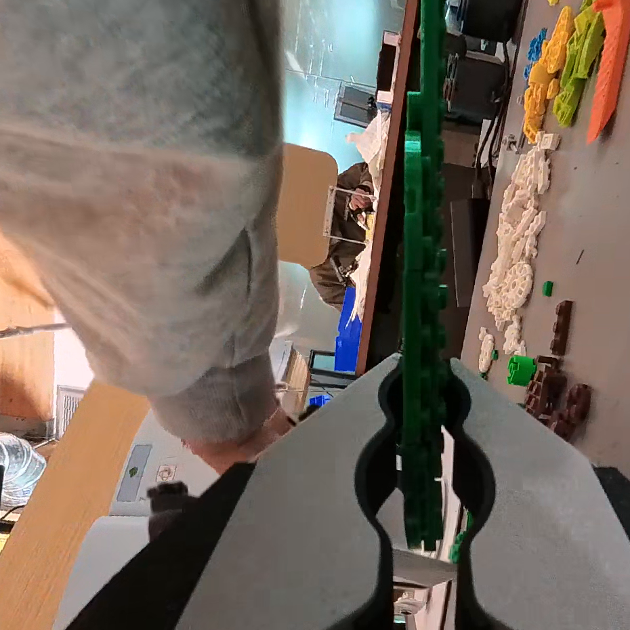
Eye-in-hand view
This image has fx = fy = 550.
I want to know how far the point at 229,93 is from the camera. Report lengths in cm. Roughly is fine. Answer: 13 centimetres from the camera.
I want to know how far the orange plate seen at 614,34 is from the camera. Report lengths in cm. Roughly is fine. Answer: 23 centimetres from the camera.
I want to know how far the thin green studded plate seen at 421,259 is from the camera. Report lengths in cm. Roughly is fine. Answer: 10 centimetres from the camera.
